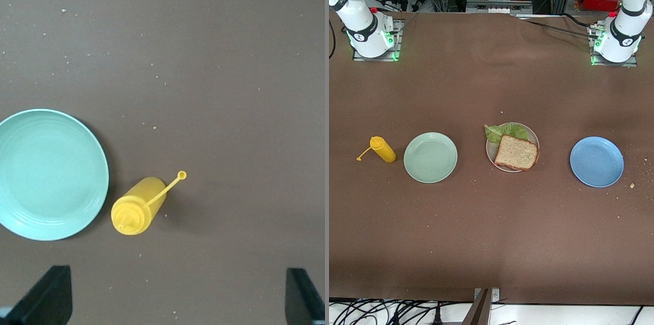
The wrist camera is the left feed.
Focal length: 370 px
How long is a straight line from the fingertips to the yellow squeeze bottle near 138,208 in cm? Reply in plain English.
The fingertips are 26.1 cm from the yellow squeeze bottle near 138,208.
